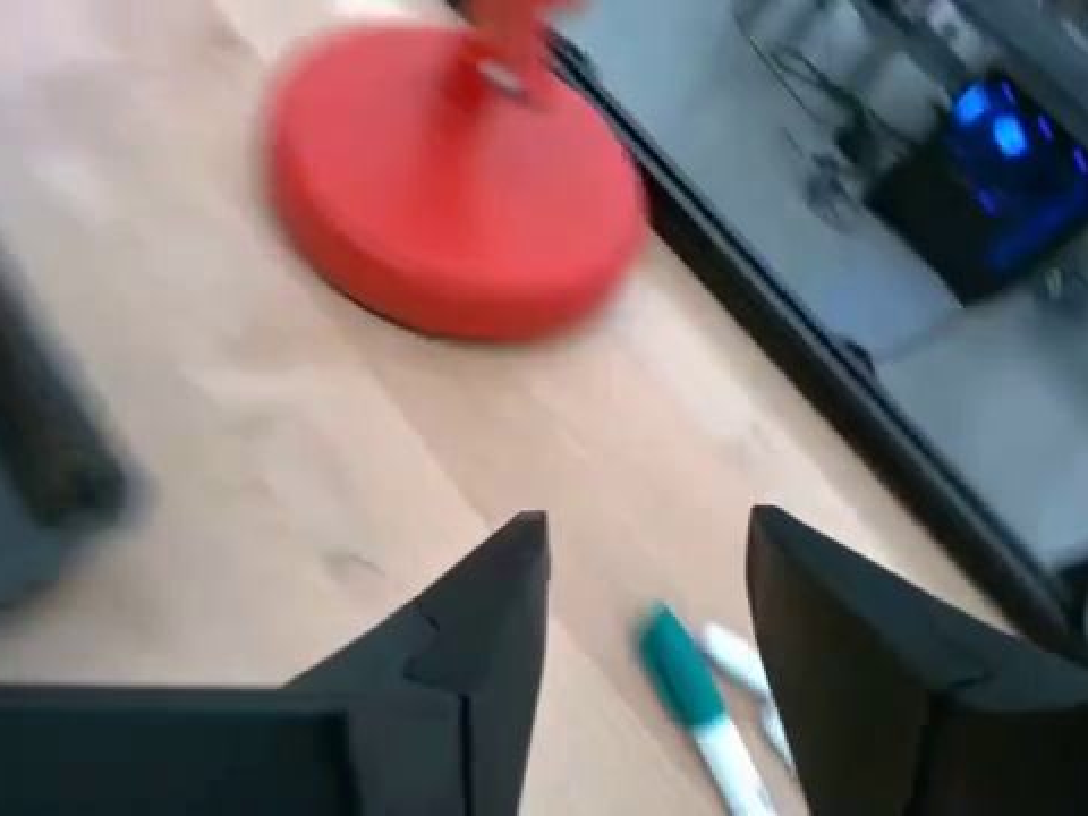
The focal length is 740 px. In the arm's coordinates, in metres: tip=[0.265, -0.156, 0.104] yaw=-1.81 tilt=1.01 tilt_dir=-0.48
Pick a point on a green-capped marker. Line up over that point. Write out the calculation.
Green-capped marker: at (692, 692)
Spot straight below the gripper: (448, 713)
Offset right in the picture ~ 0.074 m
Offset up in the picture ~ 0.011 m
Picture right, in the arm's axes = (cos(yaw), sin(yaw)) = (cos(-1.81), sin(-1.81)) = (-0.237, -0.972)
Picture up, in the arm's axes = (-sin(yaw), cos(yaw)) = (0.972, -0.237)
Move = offset right * picture right + offset up * picture up = 0.074 * (-0.237, -0.972) + 0.011 * (0.972, -0.237) = (-0.007, -0.075) m
Goal = tip + move = (0.265, -0.156) + (-0.007, -0.075) = (0.258, -0.231) m
Length of the move = sqrt((-0.007)**2 + (-0.075)**2) = 0.075 m
Lined up before the move (within 0.02 m)? 0.075 >= 0.02, so no
